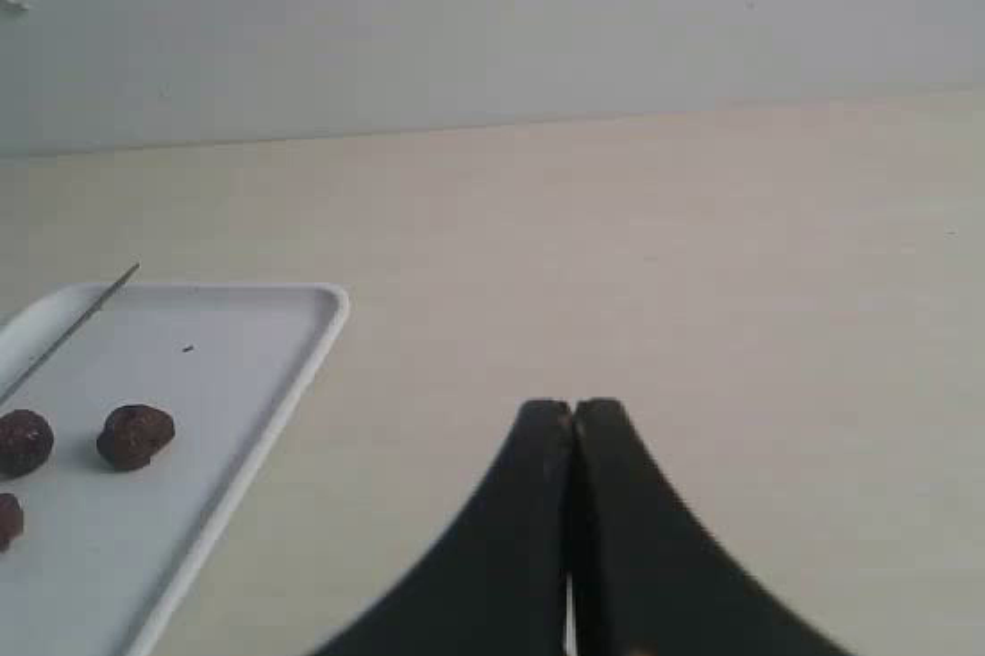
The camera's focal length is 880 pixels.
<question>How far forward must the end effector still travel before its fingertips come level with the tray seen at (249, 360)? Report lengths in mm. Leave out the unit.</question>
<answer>307</answer>
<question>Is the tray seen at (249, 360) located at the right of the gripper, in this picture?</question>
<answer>No.</answer>
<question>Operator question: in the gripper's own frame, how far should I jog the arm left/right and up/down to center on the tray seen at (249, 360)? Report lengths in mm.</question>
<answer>163 to the left, 159 down</answer>
